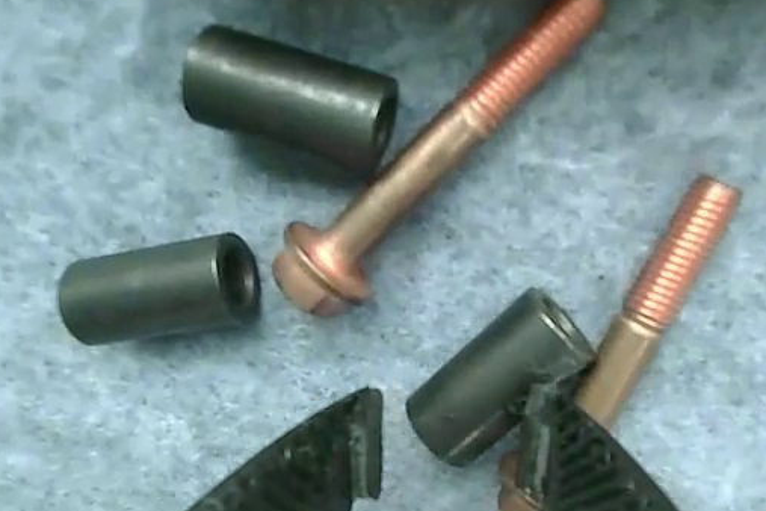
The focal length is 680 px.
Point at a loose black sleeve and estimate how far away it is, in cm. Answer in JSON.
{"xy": [499, 375], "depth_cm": 12.3}
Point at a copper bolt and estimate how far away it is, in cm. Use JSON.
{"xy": [645, 294], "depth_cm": 12.3}
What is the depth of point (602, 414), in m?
0.130
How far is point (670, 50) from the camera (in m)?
0.119
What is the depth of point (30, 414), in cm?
15.8
